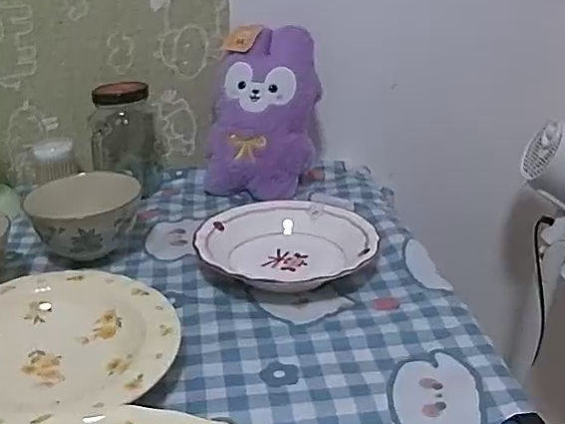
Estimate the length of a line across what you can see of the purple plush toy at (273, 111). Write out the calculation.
True size ≈ 11.8 cm
Endpoints: (215, 107), (311, 115)
Apparent size = √((311 - 215)² + (115 - 107)²) = 96 px
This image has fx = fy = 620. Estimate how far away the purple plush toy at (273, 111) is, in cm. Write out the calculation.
Distance = focal length × true size / apparent size = 620 × 11.8 / 96 = 76.2 cm
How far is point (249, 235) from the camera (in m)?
0.64
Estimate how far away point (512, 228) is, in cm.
93.5
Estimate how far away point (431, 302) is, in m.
0.52
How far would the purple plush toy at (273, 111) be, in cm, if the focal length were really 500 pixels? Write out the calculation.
Distance = focal length × true size / apparent size = 500 × 11.8 / 96 = 61.5 cm
